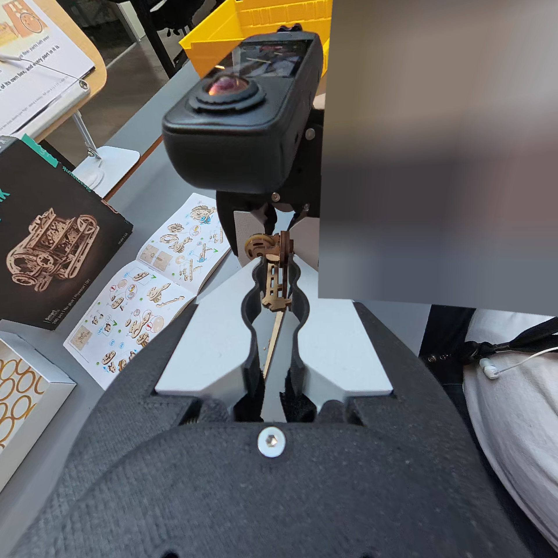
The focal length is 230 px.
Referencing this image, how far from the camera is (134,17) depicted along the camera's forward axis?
3.376 meters

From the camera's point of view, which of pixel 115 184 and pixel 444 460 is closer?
pixel 444 460

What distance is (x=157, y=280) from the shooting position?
1.109ft

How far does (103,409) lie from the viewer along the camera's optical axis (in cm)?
6.0

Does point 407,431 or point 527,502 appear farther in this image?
point 527,502

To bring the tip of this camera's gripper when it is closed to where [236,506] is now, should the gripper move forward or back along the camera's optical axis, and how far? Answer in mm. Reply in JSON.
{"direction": "back", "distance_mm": 111}

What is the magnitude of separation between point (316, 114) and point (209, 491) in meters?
0.161

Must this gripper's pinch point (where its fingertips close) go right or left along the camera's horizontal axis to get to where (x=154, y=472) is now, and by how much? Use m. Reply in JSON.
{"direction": "left", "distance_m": 0.024}

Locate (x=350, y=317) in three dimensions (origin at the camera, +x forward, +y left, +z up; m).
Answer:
(0.088, -0.027, -0.015)

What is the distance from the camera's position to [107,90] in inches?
112.07

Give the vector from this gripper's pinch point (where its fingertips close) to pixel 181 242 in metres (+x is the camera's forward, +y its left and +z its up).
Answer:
(0.209, 0.150, 0.042)

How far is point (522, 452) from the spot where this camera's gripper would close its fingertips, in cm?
29.3

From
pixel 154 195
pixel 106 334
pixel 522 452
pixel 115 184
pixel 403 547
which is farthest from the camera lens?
pixel 115 184

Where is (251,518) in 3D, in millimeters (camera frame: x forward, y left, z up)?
(41, 5, -41)

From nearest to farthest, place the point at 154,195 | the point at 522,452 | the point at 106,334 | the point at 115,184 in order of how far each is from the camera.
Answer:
the point at 522,452, the point at 106,334, the point at 154,195, the point at 115,184

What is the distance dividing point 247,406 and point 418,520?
0.751 feet

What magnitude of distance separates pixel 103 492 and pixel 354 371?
62 millimetres

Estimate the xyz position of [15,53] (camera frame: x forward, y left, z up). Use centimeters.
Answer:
(33.7, 37.9, 32.5)

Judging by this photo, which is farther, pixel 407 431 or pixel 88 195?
pixel 88 195

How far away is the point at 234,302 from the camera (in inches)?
3.77

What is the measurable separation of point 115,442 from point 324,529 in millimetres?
48

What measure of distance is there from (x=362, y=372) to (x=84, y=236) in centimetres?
42.4

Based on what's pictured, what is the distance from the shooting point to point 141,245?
38.7 cm

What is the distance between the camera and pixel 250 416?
0.238m

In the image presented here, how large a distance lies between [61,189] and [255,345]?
14.99 inches

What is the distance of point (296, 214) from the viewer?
179mm

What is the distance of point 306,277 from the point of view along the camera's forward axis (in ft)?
0.364
